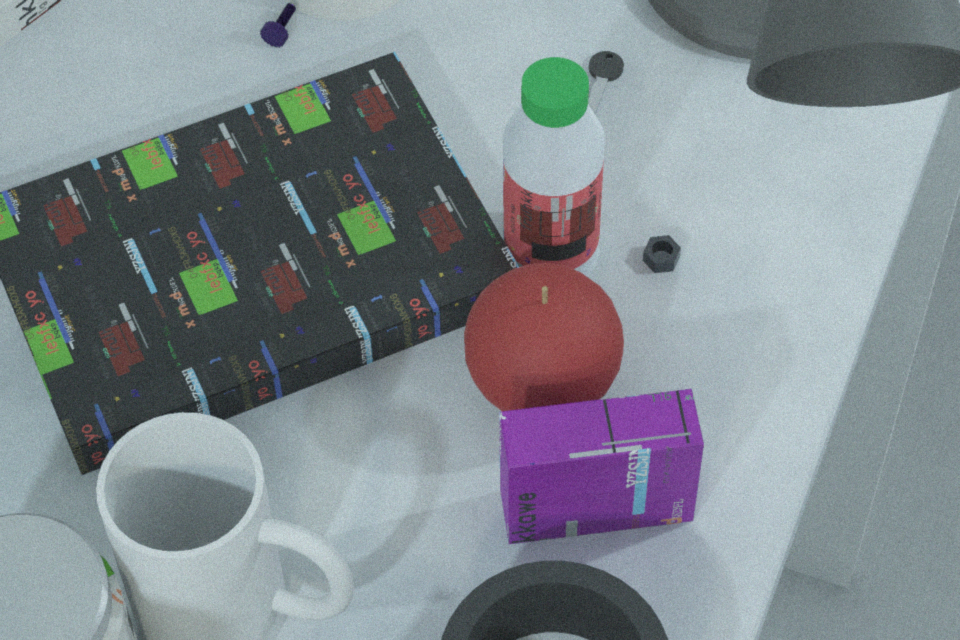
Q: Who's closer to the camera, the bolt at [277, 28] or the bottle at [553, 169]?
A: the bottle
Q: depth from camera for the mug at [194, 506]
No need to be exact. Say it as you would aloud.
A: ninety-six centimetres
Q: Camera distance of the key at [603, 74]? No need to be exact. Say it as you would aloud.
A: one hundred fourteen centimetres
